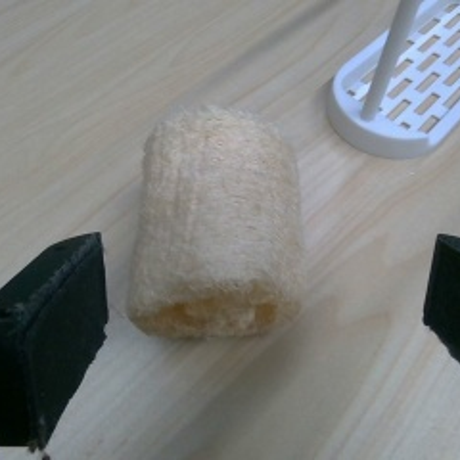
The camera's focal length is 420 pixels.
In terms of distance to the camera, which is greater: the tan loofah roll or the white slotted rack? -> Comparing the white slotted rack and the tan loofah roll, the more distant object is the white slotted rack.
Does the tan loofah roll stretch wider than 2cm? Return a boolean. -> true
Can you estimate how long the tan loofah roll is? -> The overall length of the tan loofah roll works out to 8.5cm.
